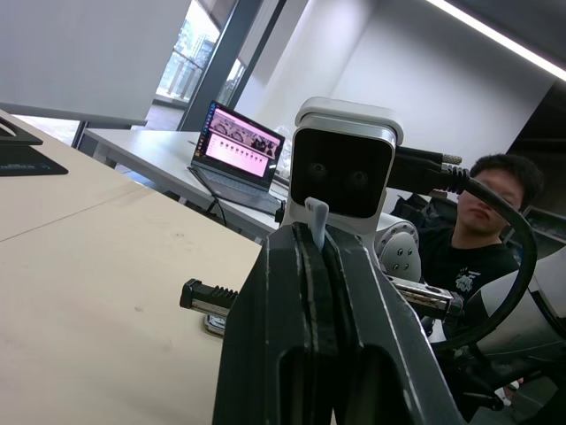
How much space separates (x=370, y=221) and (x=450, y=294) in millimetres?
44

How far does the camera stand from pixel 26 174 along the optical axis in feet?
1.564

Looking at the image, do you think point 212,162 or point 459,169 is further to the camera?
point 212,162

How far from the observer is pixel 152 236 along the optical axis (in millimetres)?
501

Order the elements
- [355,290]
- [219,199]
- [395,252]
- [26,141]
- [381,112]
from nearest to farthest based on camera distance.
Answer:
[355,290]
[381,112]
[395,252]
[26,141]
[219,199]

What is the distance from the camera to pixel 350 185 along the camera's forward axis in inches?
5.75

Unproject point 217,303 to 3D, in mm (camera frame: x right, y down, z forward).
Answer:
(-28, 39, 154)

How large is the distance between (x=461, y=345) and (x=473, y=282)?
822mm

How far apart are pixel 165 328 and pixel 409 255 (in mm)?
235

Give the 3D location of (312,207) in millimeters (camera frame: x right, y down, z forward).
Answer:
(7, -1, 83)

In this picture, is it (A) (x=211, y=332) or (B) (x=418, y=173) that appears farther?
(A) (x=211, y=332)

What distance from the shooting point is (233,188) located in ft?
3.766

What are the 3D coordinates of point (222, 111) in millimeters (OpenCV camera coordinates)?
(-208, -354, 1208)

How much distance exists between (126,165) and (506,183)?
103.2 cm

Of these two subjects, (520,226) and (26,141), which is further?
(26,141)

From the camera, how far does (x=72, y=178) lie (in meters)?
0.545

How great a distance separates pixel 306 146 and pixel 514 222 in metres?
0.097

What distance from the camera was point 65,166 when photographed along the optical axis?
57.6 centimetres

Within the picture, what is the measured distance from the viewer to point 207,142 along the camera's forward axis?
3.930ft

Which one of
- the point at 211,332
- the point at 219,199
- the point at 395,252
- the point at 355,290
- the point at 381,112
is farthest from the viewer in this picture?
the point at 219,199

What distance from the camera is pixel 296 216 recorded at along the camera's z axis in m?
0.160

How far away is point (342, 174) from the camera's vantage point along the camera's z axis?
0.143m

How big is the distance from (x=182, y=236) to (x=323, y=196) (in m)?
0.442
